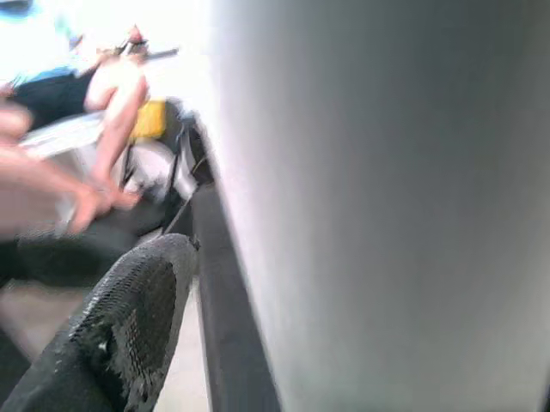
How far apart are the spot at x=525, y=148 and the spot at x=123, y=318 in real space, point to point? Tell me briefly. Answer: Around 0.092 meters.
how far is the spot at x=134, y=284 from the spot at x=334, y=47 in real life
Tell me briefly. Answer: approx 0.073 meters
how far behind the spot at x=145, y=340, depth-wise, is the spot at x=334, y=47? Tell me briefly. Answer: 0.020 meters, approximately.
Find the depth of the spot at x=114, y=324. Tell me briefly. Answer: Close to 0.061 meters.
